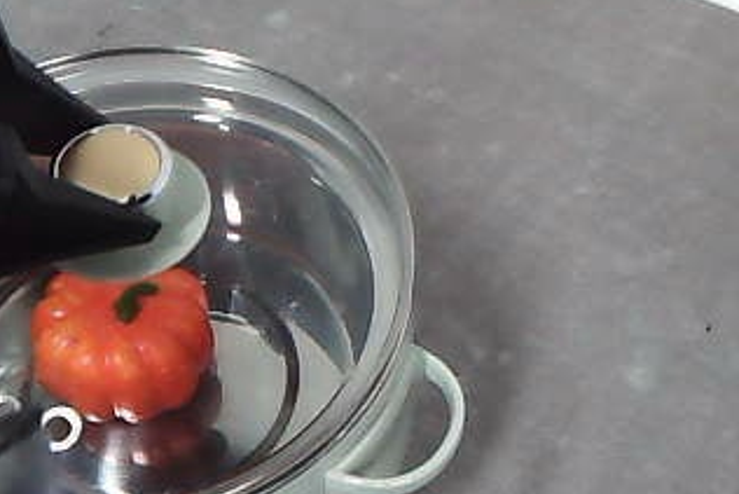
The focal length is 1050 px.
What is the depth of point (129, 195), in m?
0.405
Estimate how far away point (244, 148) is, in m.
0.521
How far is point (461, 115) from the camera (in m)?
0.715
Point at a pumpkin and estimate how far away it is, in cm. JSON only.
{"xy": [120, 350], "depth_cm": 46.1}
